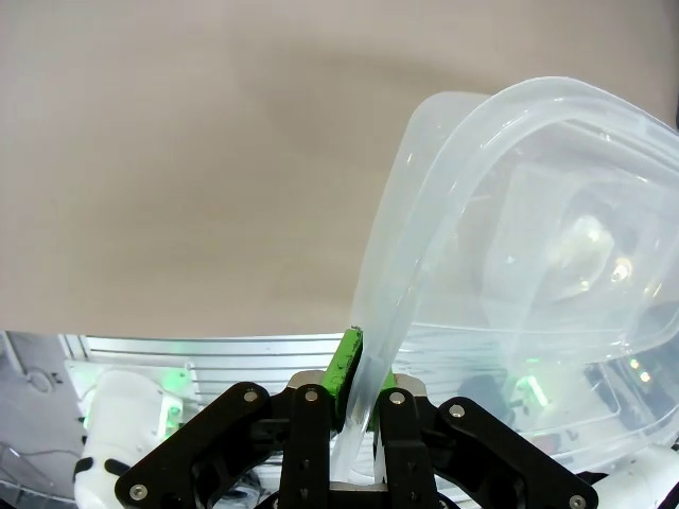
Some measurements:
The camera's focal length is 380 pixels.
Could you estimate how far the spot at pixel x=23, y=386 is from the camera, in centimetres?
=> 146.0 cm
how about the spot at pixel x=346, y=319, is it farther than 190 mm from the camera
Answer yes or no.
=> yes
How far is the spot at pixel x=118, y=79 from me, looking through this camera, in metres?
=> 0.248 m
